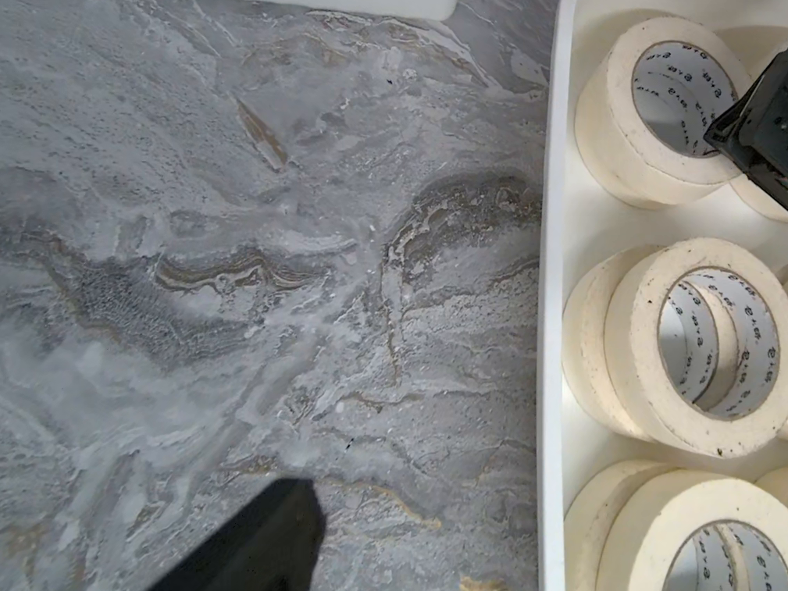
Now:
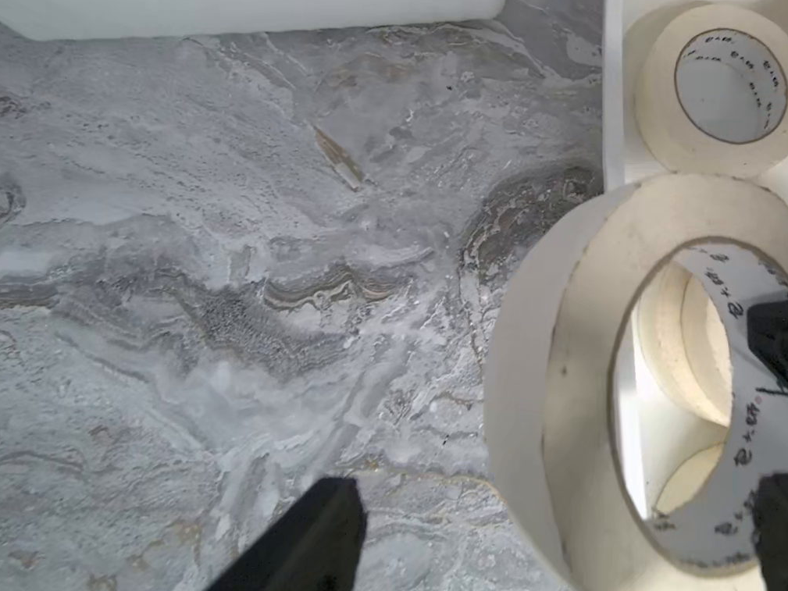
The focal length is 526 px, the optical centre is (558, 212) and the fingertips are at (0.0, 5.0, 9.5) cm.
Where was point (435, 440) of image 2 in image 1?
[338, 444]
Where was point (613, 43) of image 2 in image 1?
[562, 58]
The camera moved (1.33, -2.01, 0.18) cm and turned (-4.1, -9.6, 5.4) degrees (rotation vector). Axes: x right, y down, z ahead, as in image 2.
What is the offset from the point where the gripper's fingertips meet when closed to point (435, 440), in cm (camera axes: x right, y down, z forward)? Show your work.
Same point in image 1: (338, 444)
Lens distortion: small
Corrected for the turn = (338, 444) rotated by (4.1, 9.6, -5.4) degrees = (459, 404)
Disparity in y = 404 - 440 = -36 px
Pixels from centre = 404 - 212 = 192 px
Depth = (focal length * move down - pixels from centre * move ahead) / disparity = (526 * (-2.01) - 192 * 0.18) / (-36) = (-1057.26 - 34.56) / (-36) = -1091.82 / (-36) = 30.3 cm
Right of the camera ~ -7.1 cm
Down from the camera ~ 12.4 cm
From the fingertips = (right, down, depth) - fingertips = (-7.1, 12.4, 30.3) - (0.0, 5.0, 9.5) = (-7.1, 7.4, 20.8) cm
Would the fingertips close on that exact spot? no
